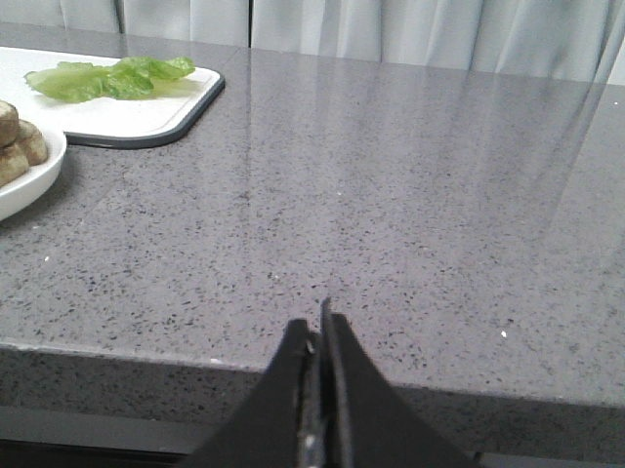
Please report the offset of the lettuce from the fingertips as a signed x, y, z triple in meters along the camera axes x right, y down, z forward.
(-0.212, -0.158, 0.318)
